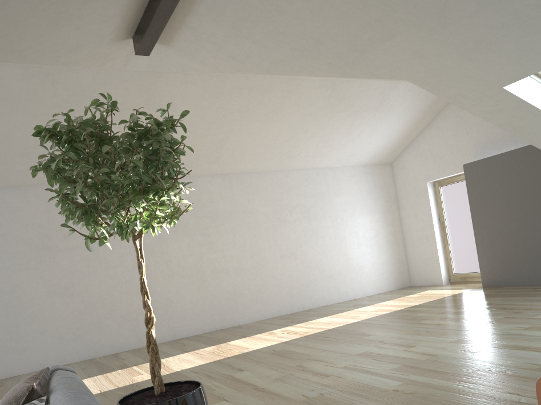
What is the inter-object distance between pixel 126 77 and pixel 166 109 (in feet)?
14.5

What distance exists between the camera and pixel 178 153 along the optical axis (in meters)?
2.55

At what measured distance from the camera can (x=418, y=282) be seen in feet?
35.2

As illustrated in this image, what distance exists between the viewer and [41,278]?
7865 millimetres

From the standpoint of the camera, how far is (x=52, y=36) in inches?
185

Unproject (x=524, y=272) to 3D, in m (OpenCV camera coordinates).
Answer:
(4.18, 1.14, 7.98)

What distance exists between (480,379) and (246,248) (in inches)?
244

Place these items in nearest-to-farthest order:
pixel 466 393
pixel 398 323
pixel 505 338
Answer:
pixel 466 393 < pixel 505 338 < pixel 398 323

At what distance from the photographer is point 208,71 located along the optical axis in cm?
613

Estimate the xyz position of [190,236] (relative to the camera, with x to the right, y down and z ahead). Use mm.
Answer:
(-1395, 605, 8966)

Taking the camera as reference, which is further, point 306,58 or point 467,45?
point 306,58

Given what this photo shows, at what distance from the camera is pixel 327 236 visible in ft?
33.4

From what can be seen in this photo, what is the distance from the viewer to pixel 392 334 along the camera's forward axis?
19.0ft

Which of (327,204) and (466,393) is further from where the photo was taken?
(327,204)

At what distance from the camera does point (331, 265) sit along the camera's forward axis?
33.2 feet

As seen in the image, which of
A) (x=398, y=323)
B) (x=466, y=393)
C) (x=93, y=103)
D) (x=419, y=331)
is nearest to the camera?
(x=93, y=103)

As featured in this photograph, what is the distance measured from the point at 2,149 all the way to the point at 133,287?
2782 mm

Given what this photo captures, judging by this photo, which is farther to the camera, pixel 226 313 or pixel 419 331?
pixel 226 313

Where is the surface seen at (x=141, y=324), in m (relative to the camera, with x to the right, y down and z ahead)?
(-2.11, 2.01, 8.36)

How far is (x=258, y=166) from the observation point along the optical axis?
9560 mm

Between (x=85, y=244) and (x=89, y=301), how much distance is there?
6033mm

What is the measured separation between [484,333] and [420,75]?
109 inches

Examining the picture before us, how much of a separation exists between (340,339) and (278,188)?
438 centimetres
